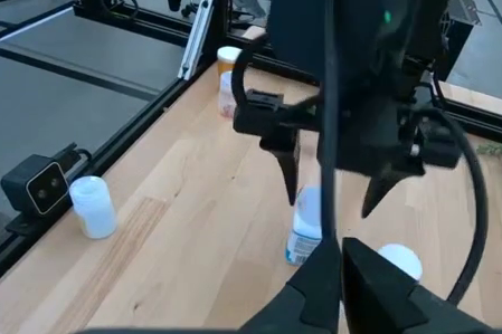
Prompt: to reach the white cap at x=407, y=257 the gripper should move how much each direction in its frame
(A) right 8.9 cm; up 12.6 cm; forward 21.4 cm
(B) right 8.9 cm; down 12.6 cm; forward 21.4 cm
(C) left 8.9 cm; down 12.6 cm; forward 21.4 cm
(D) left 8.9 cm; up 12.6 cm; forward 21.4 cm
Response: B

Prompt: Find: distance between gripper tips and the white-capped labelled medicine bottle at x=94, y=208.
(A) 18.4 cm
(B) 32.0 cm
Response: B

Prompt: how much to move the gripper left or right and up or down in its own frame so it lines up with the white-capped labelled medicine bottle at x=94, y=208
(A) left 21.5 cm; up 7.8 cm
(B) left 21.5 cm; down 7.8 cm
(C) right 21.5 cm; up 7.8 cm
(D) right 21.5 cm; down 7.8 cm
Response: B

